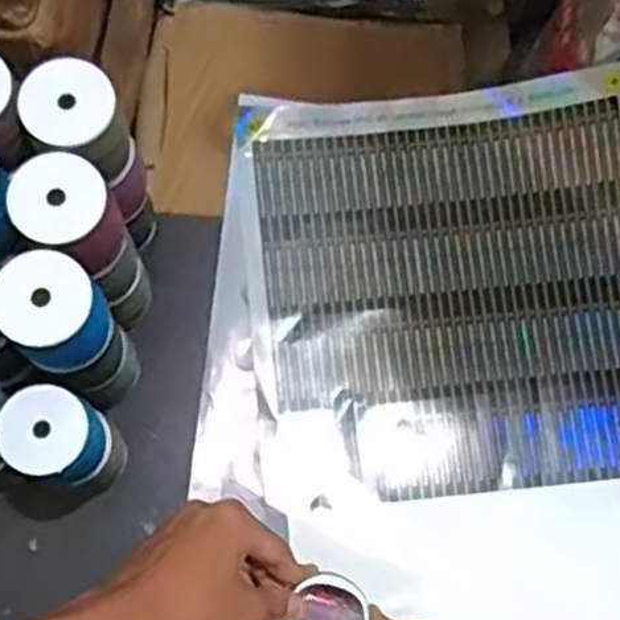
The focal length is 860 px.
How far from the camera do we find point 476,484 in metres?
0.642

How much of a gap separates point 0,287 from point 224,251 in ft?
0.762

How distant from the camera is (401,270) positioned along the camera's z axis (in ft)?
2.271

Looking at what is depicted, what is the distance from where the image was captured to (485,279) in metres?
0.692

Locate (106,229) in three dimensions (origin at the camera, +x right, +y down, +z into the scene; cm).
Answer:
(-11.9, -4.7, 50.9)

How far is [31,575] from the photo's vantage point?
62.0 cm

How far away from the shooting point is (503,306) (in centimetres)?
68.6

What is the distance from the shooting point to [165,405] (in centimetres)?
66.5

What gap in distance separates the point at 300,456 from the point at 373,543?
85 millimetres

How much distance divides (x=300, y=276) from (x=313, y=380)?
3.29 inches

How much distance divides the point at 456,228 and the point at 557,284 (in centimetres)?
9.2

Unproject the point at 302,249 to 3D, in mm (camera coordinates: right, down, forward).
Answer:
(-6, -48, 692)

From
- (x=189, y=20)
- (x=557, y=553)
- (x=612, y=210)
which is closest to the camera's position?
(x=557, y=553)

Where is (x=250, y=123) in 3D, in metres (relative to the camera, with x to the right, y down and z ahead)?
(-0.048, -0.149, 0.703)

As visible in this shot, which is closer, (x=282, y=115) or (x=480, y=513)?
(x=480, y=513)

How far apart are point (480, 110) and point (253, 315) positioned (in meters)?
0.256

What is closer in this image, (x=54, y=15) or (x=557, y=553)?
(x=557, y=553)

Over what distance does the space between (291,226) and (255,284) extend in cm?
5.7

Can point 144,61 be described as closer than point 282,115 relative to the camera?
No

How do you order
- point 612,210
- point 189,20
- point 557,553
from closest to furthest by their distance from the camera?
point 557,553 → point 612,210 → point 189,20

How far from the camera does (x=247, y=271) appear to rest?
681 millimetres

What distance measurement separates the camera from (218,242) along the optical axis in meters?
0.684

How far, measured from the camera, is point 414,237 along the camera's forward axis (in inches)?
27.58
